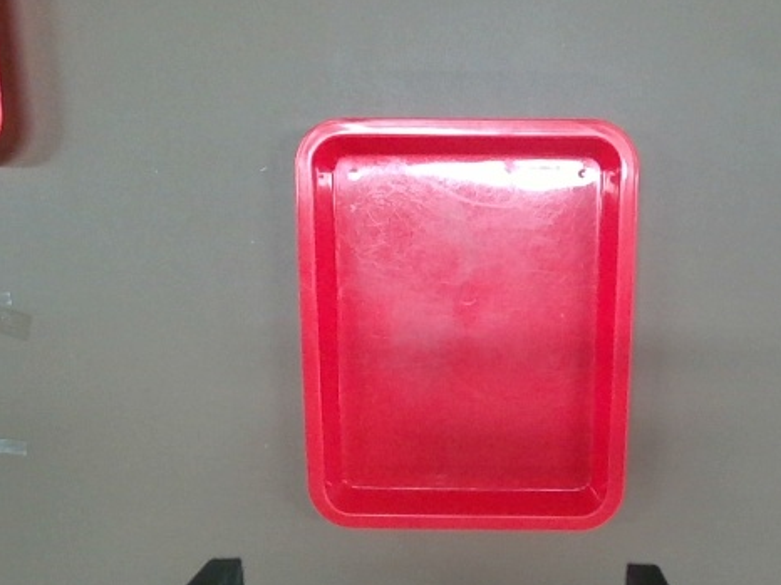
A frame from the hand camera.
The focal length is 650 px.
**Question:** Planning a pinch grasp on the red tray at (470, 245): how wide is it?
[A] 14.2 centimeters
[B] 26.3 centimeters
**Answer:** B

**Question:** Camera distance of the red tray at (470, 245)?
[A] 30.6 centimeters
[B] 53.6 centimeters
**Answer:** B

